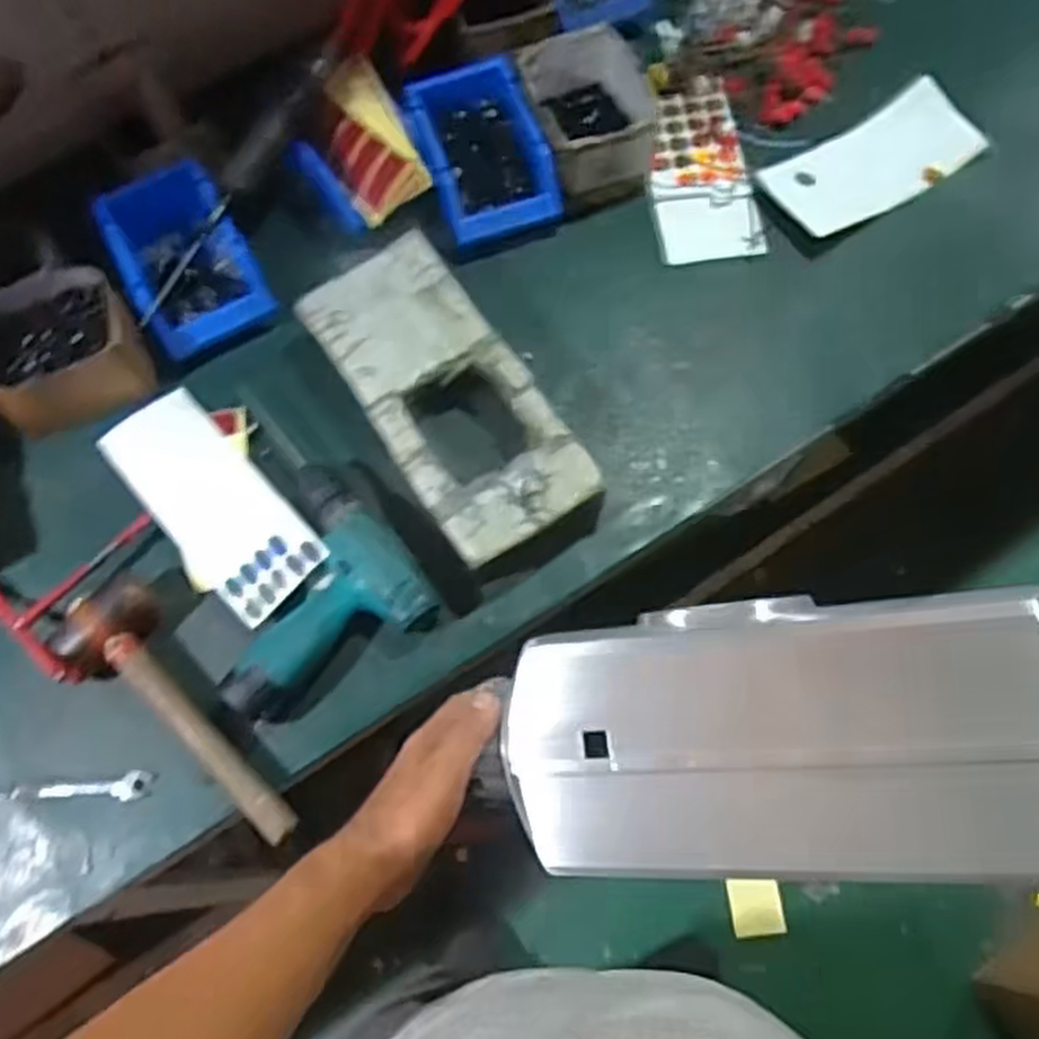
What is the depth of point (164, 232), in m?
0.84
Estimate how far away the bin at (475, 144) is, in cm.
92.8
